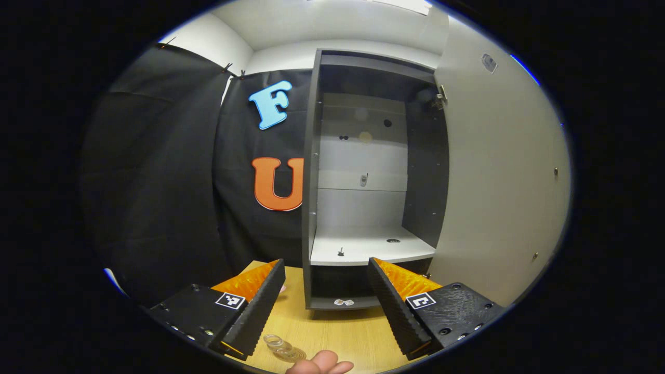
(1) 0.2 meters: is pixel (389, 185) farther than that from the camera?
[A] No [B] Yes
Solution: B
